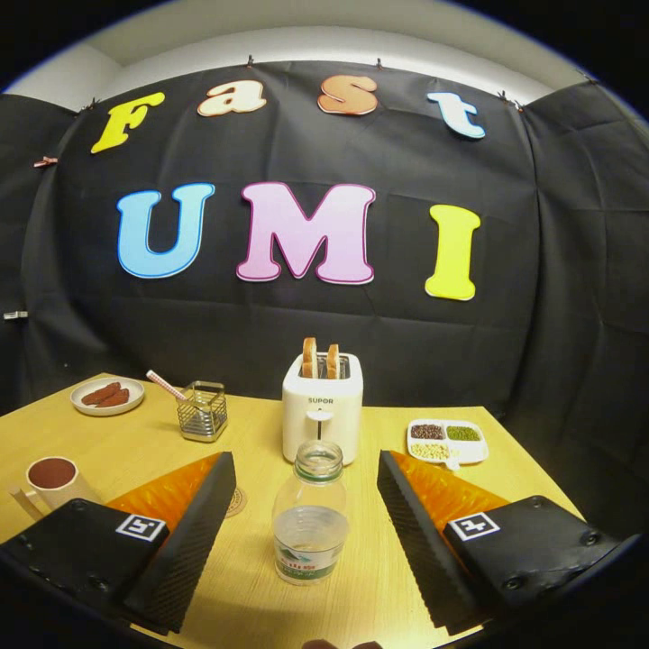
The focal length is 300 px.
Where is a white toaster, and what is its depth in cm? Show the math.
Position in the image: (321, 399)
Edge pixels: (283, 409), (361, 409)
Size in pixels = 361 - 283 = 78 px
Actual size ≈ 11.3 cm
Depth = focal length · actual size / size in pixels = 300 · 11.3 / 78 = 43.5 cm
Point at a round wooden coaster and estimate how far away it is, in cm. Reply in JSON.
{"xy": [241, 503], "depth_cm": 33.0}
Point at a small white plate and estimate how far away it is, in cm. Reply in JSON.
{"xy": [96, 384], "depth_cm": 63.7}
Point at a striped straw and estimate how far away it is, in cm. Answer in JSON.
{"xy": [152, 375], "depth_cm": 42.8}
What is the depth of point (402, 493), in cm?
9.8
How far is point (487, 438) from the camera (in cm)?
48.7
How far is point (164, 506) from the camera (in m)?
0.08
